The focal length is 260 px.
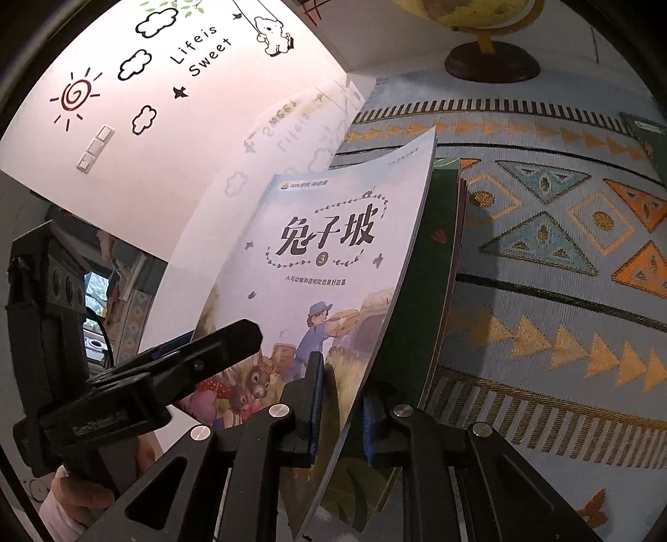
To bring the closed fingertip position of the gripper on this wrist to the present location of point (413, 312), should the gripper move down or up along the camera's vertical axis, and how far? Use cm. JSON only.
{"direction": "up", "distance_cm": 2.8}

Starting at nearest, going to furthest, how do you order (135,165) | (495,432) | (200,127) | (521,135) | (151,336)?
(495,432)
(521,135)
(151,336)
(135,165)
(200,127)

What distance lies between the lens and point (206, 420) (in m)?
0.16

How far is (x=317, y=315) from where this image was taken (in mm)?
143

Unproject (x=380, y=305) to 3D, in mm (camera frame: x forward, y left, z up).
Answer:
(113, -19, -4)

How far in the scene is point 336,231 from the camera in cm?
16.0

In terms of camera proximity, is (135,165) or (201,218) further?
(135,165)

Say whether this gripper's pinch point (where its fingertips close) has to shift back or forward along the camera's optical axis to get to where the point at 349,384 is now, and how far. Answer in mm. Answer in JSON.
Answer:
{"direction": "back", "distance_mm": 26}

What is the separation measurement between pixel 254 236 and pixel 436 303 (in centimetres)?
15.6

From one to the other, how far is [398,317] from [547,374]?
9.5cm

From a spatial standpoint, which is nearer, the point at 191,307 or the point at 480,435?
the point at 480,435

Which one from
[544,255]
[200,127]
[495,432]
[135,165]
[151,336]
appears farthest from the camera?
[200,127]

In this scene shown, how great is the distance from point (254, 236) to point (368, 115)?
0.729 feet

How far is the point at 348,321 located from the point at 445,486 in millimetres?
88

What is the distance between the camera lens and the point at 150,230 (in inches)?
41.04

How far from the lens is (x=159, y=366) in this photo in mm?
83

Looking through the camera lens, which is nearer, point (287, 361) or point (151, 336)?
point (287, 361)

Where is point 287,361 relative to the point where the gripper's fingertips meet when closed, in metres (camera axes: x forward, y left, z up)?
(0.018, 0.031, -0.003)

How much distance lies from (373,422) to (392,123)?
292 millimetres

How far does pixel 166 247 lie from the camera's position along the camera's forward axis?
1.14m

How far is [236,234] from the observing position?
0.34 meters

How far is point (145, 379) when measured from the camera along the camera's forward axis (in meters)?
0.06

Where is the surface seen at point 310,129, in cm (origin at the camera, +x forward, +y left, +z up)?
(33.9, 4.1, 25.9)

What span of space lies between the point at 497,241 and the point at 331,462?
15.9cm

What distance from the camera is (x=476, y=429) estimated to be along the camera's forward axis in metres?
0.07

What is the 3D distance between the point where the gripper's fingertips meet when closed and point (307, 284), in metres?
0.06

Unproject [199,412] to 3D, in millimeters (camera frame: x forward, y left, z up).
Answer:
(159, 103, -88)
